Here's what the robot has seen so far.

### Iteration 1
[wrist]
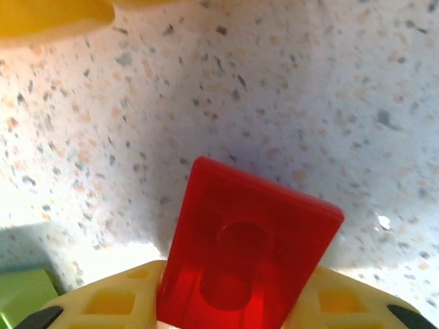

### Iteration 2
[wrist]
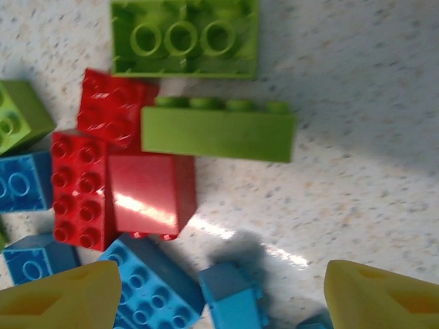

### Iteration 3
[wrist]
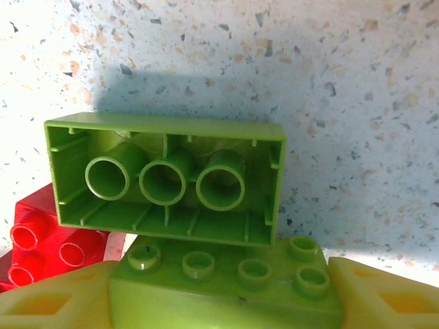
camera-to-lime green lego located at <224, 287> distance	0.08 metres
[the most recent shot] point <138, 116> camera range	0.09 metres
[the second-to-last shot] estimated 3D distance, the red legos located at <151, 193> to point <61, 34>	0.10 metres
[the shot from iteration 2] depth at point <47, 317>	0.06 metres
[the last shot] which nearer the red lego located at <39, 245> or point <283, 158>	point <283, 158>
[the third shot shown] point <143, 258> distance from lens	0.09 metres
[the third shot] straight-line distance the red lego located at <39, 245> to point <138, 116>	0.05 metres
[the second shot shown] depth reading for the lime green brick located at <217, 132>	0.12 metres
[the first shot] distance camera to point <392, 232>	0.09 metres
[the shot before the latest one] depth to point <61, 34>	0.16 metres
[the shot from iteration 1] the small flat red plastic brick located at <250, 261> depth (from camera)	0.06 metres
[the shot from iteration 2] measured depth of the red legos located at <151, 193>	0.13 metres
